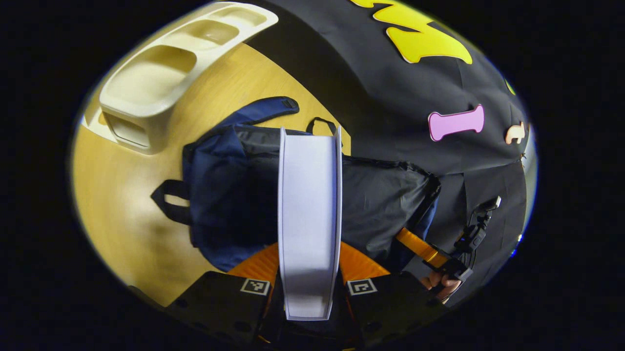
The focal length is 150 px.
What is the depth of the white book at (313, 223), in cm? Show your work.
Physical size ≈ 4.1 cm
Edge pixels: (278, 223), (341, 224)
Size in pixels = √((341 − 278)² + (224 − 223)²) = 63 px
Distance from the camera = focal length × physical size ÷ size in pixels = 150 × 4.1 ÷ 63 = 9.8 cm
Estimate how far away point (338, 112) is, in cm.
48.6
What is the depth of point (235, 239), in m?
0.20
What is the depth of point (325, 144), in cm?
10.3
